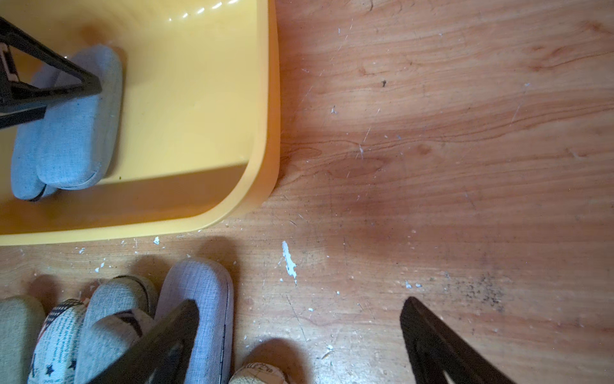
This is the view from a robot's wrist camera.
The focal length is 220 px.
how far is the hand from the shallow yellow plastic tray located at (195, 163) at the finger tips
Use mm.
Answer:
180mm.
